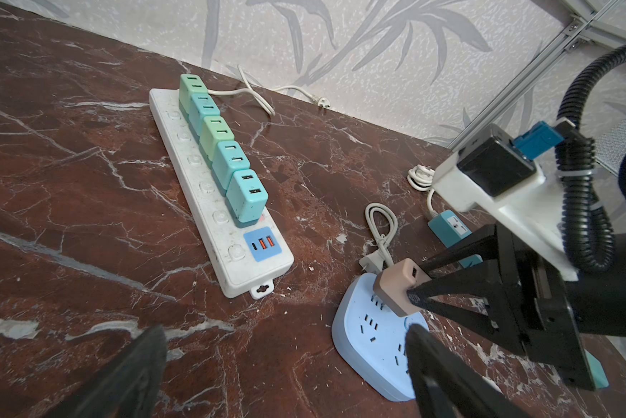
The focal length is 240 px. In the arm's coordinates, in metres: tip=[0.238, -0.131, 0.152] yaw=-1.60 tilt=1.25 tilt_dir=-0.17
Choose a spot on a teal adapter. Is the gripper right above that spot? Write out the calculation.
Teal adapter: at (230, 161)
Where the gripper would land: (212, 396)
Gap right in the picture ≈ -0.029 m (as if seen from straight overhead; perspective puts the point's pixel right of the landing spot)
Gap up in the picture ≈ 0.176 m
Picture right, in the arm's axes = (cos(yaw), sin(yaw)) = (cos(-1.60), sin(-1.60)) = (-0.029, -1.000)
Picture up, in the arm's axes = (-sin(yaw), cos(yaw)) = (1.000, -0.029)
Move = gap right × picture right + gap up × picture up = -0.029 × (-0.029, -1.000) + 0.176 × (1.000, -0.029) = (0.177, 0.024) m
Goal = tip + move = (0.238, -0.131) + (0.177, 0.024) = (0.415, -0.107) m
Distance to move = √(0.177² + 0.024²) = 0.179 m
Lined up (within 0.02 m)? 0.179 ≥ 0.02, so no
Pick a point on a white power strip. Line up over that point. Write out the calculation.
White power strip: at (244, 273)
Where the gripper would land: (212, 396)
Gap right in the picture ≈ 0.008 m
Gap up in the picture ≈ 0.086 m
Picture right, in the arm's axes = (cos(yaw), sin(yaw)) = (cos(-1.60), sin(-1.60)) = (-0.029, -1.000)
Picture up, in the arm's axes = (-sin(yaw), cos(yaw)) = (1.000, -0.029)
Move = gap right × picture right + gap up × picture up = 0.008 × (-0.029, -1.000) + 0.086 × (1.000, -0.029) = (0.086, -0.010) m
Goal = tip + move = (0.238, -0.131) + (0.086, -0.010) = (0.324, -0.141) m
Distance to move = √(0.086² + (-0.010)²) = 0.087 m
Lined up to begin with (within 0.02 m)? 0.087 ≥ 0.02, so no
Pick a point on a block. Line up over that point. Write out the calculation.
Block: at (247, 195)
Where the gripper would land: (212, 396)
Gap right in the picture ≈ -0.007 m (as if seen from straight overhead; perspective puts the point's pixel right of the landing spot)
Gap up in the picture ≈ 0.138 m
Picture right, in the arm's axes = (cos(yaw), sin(yaw)) = (cos(-1.60), sin(-1.60)) = (-0.029, -1.000)
Picture up, in the arm's axes = (-sin(yaw), cos(yaw)) = (1.000, -0.029)
Move = gap right × picture right + gap up × picture up = -0.007 × (-0.029, -1.000) + 0.138 × (1.000, -0.029) = (0.138, 0.003) m
Goal = tip + move = (0.238, -0.131) + (0.138, 0.003) = (0.376, -0.128) m
Distance to move = √(0.138² + 0.003²) = 0.138 m
Lined up to begin with (within 0.02 m)? 0.138 ≥ 0.02, so no
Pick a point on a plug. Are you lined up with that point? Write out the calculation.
Plug: at (371, 261)
Where the gripper would land: (212, 396)
Gap right in the picture ≈ 0.181 m
Gap up in the picture ≈ 0.139 m
Picture right, in the arm's axes = (cos(yaw), sin(yaw)) = (cos(-1.60), sin(-1.60)) = (-0.029, -1.000)
Picture up, in the arm's axes = (-sin(yaw), cos(yaw)) = (1.000, -0.029)
Move = gap right × picture right + gap up × picture up = 0.181 × (-0.029, -1.000) + 0.139 × (1.000, -0.029) = (0.134, -0.185) m
Goal = tip + move = (0.238, -0.131) + (0.134, -0.185) = (0.372, -0.316) m
Distance to move = √(0.134² + (-0.185)²) = 0.228 m
Lined up (within 0.02 m)? 0.228 ≥ 0.02, so no
